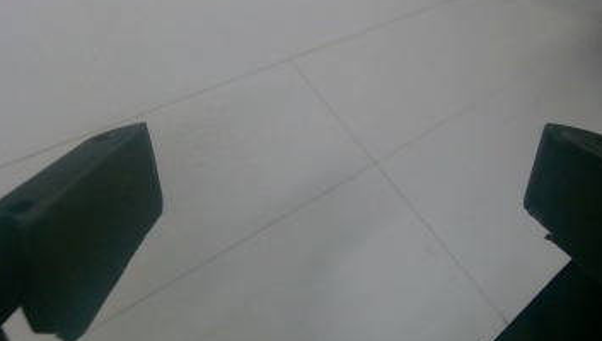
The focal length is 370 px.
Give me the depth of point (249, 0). 27.2cm
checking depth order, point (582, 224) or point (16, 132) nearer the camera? point (582, 224)
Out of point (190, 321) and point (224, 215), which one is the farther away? point (224, 215)
